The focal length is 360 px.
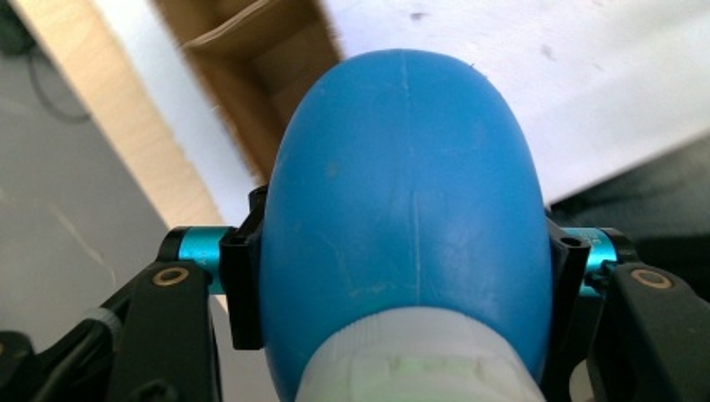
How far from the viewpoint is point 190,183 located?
0.444 meters

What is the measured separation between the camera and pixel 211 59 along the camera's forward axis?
0.275 metres

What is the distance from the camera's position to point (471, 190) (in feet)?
0.233

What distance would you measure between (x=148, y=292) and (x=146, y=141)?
1.418 ft

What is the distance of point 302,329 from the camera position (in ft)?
0.222

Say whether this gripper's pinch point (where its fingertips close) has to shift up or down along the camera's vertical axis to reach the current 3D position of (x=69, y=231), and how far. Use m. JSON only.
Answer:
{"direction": "down", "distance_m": 0.108}

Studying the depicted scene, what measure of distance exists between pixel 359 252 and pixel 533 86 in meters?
0.406

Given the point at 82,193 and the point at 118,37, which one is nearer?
the point at 118,37

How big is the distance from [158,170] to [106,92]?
0.104 metres

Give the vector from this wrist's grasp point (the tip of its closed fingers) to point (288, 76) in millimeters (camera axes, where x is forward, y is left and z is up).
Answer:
(285, 82, 145)

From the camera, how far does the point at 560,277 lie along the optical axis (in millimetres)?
80

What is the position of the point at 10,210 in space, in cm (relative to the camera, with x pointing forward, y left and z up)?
(133.7, 127.5, -3.3)

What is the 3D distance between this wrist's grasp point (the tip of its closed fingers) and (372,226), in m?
0.046

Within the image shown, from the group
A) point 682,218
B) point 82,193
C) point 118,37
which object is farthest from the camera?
point 82,193

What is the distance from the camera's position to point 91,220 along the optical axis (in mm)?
1335

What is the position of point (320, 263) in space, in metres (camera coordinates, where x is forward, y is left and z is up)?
(0.069, 0.007, -0.012)

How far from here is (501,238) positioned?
7.0 centimetres

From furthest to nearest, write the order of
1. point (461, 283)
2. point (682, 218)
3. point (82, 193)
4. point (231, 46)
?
1. point (82, 193)
2. point (682, 218)
3. point (231, 46)
4. point (461, 283)

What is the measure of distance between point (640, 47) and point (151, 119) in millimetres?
548

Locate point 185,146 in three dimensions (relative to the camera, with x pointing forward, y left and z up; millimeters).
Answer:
(430, 202, 65)

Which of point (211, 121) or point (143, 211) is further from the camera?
point (143, 211)

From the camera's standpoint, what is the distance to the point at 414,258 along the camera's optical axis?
6.6cm

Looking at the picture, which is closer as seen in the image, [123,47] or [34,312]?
[123,47]

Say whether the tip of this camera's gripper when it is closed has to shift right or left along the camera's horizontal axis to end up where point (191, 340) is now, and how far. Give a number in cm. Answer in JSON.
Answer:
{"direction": "left", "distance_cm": 3.5}

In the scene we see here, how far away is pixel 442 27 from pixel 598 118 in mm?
202

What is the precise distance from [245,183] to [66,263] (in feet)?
4.565

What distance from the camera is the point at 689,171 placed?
0.460m
